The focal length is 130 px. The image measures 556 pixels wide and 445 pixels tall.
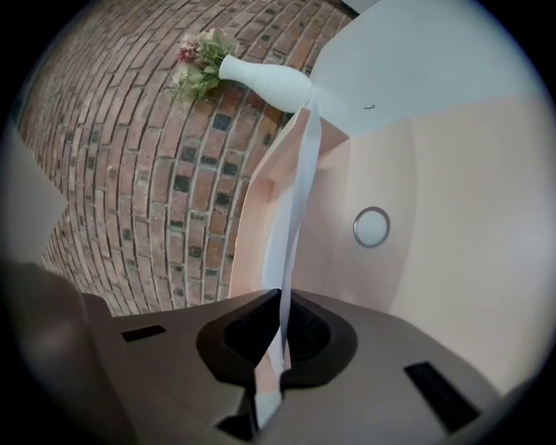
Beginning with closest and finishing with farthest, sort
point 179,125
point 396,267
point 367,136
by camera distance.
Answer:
point 396,267
point 367,136
point 179,125

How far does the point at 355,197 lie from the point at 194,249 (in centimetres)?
44.3

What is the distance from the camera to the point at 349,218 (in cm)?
10.7

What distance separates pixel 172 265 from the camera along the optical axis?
1.175ft

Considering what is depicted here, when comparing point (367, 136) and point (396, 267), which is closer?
point (396, 267)

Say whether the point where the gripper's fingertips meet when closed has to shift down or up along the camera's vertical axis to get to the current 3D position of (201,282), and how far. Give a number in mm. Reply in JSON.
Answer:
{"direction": "down", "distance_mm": 156}

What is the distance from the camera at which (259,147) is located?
33.7cm

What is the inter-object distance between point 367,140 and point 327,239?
0.104m

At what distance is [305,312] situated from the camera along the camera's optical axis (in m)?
0.076

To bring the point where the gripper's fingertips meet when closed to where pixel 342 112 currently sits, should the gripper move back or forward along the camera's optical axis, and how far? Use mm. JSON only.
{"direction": "forward", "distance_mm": 23}

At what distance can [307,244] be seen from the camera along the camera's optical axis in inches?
5.94

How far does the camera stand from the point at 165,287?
370 mm

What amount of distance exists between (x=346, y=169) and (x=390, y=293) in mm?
113

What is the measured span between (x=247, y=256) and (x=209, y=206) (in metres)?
0.185

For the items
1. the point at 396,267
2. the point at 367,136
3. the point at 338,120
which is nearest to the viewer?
the point at 396,267

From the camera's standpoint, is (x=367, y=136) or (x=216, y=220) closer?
(x=367, y=136)

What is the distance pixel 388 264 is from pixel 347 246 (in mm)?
37

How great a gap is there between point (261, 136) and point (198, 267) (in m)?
0.458

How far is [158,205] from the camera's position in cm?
29.3

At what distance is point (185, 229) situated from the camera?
13.44 inches

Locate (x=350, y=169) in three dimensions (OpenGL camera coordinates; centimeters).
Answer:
(6.7, 5.4, -11.3)

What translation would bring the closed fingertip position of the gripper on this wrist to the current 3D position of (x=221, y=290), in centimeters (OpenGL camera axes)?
(-22.4, -19.9, -34.5)

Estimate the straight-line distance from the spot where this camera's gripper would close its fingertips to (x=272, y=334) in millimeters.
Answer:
41

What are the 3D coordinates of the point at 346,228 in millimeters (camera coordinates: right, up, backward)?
(57, -3, -108)

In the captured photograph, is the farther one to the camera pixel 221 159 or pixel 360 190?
pixel 221 159

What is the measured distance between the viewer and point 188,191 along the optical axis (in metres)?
0.313

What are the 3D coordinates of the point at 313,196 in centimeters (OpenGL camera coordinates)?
(4.0, 3.5, -15.8)
